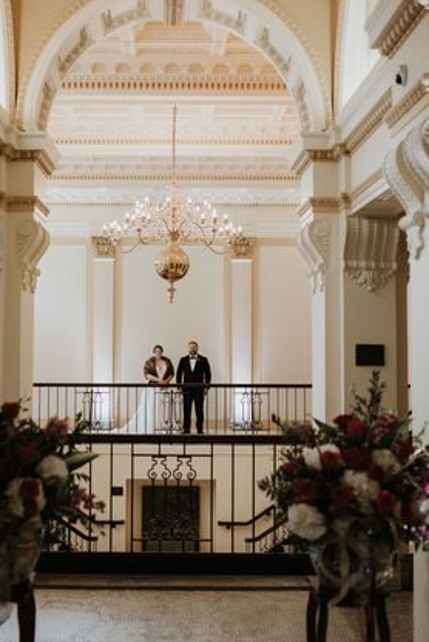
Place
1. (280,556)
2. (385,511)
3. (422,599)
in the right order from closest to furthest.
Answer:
(385,511) < (422,599) < (280,556)

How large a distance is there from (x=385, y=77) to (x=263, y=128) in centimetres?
855

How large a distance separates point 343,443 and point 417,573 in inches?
38.9

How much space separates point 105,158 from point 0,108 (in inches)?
301

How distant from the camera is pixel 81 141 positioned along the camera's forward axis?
15.1 meters

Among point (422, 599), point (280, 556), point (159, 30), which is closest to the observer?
point (422, 599)

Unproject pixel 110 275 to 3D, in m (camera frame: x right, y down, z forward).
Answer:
(-1.90, -0.83, 16.00)

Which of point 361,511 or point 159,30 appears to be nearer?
point 361,511

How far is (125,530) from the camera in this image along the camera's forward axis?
13.7m

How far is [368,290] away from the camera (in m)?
8.03

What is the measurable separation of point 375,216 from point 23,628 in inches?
201

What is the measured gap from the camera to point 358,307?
8017 mm

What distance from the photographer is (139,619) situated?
6652 mm

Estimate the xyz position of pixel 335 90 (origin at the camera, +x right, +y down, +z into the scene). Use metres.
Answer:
(1.14, -2.18, 8.30)

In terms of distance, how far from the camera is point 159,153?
1534 cm

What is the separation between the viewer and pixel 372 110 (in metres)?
6.86

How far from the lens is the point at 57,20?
8.25 meters

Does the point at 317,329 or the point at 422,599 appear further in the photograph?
the point at 317,329

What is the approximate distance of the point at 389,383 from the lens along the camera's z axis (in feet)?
26.5

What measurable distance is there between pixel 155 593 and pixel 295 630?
53.2 inches

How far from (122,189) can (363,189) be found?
9.00 m

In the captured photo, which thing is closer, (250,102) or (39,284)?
(250,102)

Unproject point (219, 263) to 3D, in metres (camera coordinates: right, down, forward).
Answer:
(0.10, -1.07, 16.27)
